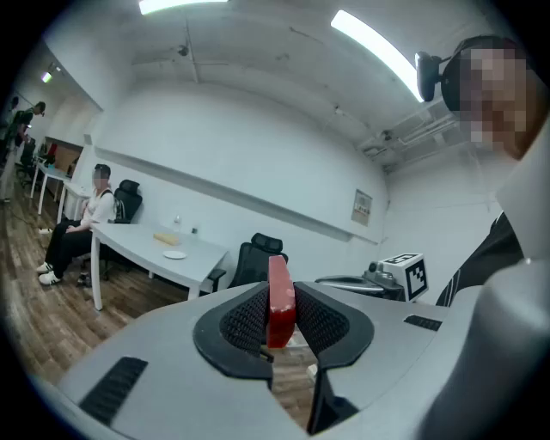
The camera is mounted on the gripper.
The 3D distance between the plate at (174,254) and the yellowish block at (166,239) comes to 0.9 feet.
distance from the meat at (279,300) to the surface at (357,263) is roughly 7.8 feet
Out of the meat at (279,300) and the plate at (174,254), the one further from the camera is the plate.
